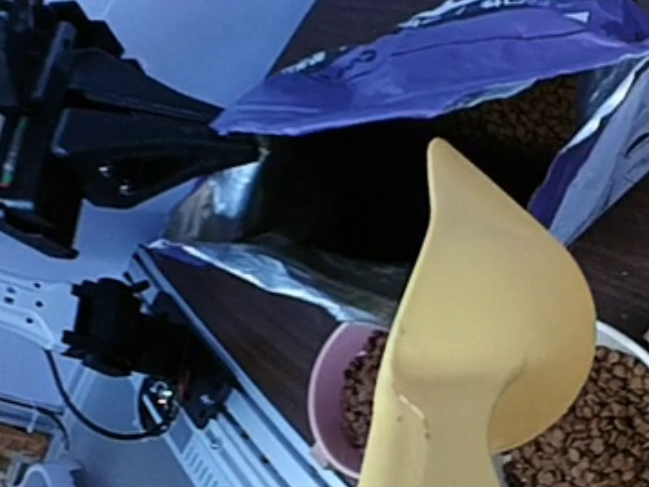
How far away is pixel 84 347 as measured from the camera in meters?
0.549

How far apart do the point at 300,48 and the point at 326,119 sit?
1.910ft

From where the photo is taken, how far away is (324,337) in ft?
1.775

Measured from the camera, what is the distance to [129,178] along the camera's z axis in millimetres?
259

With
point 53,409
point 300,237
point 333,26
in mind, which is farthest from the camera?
point 53,409

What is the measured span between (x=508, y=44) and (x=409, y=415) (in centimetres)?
14.6

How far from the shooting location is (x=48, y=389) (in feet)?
2.689

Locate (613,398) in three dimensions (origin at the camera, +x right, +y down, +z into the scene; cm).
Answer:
(16.2, 8.9, 31.6)

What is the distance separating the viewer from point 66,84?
225mm

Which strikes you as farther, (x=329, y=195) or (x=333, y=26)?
(x=333, y=26)

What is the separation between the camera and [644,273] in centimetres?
36.5

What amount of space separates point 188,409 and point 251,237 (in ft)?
1.411

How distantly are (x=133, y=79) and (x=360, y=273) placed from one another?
11.9cm

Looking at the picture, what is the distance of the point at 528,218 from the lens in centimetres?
13.3

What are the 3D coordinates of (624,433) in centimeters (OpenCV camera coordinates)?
(16.4, 10.7, 30.2)

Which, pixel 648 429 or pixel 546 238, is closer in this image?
pixel 546 238

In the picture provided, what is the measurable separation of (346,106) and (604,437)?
0.761 ft

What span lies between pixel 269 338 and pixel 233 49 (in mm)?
404

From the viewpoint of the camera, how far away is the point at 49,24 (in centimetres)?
23.4

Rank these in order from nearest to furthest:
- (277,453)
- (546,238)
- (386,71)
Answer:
1. (546,238)
2. (386,71)
3. (277,453)

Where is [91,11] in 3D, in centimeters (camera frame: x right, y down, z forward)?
(-28.2, -27.1, 66.6)

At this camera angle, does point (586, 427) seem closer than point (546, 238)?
No

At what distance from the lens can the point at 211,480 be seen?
57.3 centimetres
